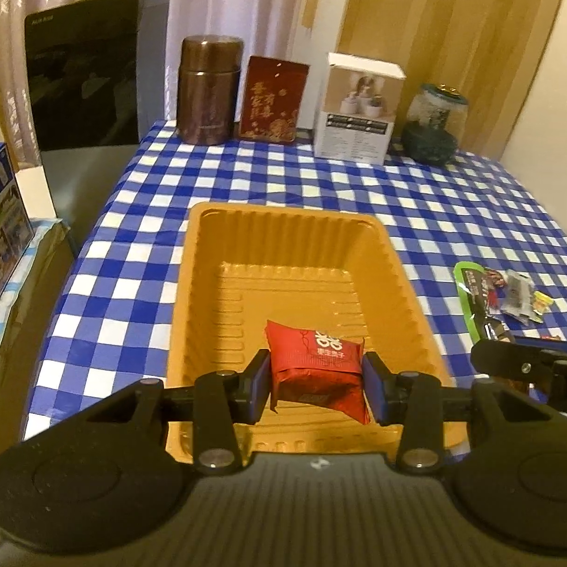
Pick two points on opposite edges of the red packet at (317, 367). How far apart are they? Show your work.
Actual size: about 3.2 cm
Endpoints: (312, 404), (323, 334)
Apparent size = sqrt((323 - 312)^2 + (404 - 334)^2) = 71 px
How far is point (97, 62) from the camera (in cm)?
54.8
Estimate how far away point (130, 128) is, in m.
0.688
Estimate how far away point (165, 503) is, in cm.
4.5
